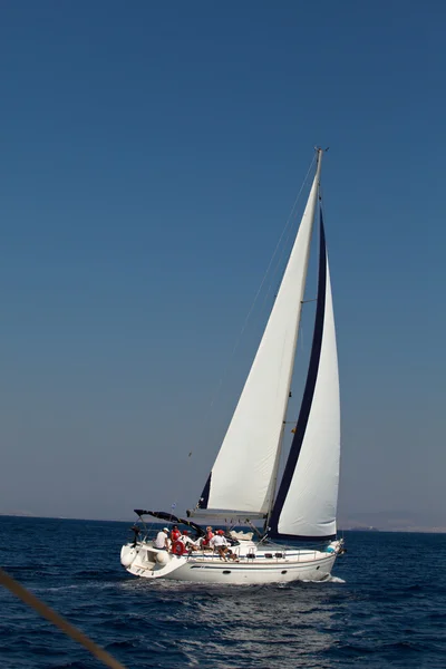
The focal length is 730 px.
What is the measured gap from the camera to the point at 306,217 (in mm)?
31391

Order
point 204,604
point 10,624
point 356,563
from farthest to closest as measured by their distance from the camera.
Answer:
1. point 356,563
2. point 204,604
3. point 10,624

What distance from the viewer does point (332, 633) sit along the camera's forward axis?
1972 cm

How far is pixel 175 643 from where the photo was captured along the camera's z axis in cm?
1750

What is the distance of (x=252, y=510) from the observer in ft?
97.7

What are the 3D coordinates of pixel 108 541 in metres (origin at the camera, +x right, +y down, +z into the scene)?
(-11.34, 20.52, 72.25)

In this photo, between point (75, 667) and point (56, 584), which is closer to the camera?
point (75, 667)

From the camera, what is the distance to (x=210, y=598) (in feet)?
77.6

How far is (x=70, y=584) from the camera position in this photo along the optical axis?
26.9m

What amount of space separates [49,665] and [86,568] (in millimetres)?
20458

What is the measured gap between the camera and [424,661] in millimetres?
17328

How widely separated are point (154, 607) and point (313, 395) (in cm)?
1157

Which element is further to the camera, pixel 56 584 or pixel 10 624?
pixel 56 584

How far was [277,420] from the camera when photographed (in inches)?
1190

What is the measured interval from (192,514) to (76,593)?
6.47m

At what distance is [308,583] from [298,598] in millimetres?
3862

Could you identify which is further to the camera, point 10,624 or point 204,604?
point 204,604

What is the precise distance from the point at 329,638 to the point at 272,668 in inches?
165

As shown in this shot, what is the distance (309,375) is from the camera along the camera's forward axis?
30.6 metres

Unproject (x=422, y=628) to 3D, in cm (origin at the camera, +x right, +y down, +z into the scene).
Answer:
(607, 895, 2219)

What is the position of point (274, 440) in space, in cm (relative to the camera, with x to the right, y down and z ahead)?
(214, 439, 3005)

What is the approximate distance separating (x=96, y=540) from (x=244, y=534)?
48.6m

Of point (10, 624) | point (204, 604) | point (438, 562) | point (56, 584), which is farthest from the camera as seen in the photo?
point (438, 562)
